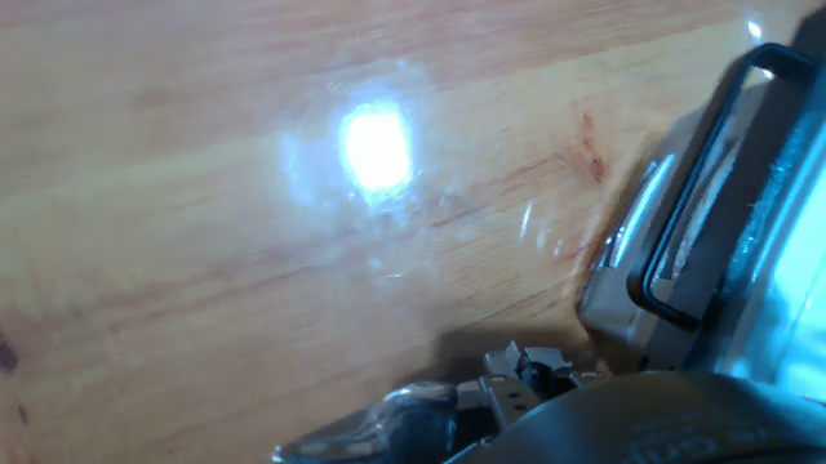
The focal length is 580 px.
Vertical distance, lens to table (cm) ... 42.4
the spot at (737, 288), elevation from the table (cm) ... 17.5
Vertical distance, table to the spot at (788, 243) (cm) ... 18.8
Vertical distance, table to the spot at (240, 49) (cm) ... 0.0
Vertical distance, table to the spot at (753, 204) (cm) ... 17.0
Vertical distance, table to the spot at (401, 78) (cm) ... 0.0
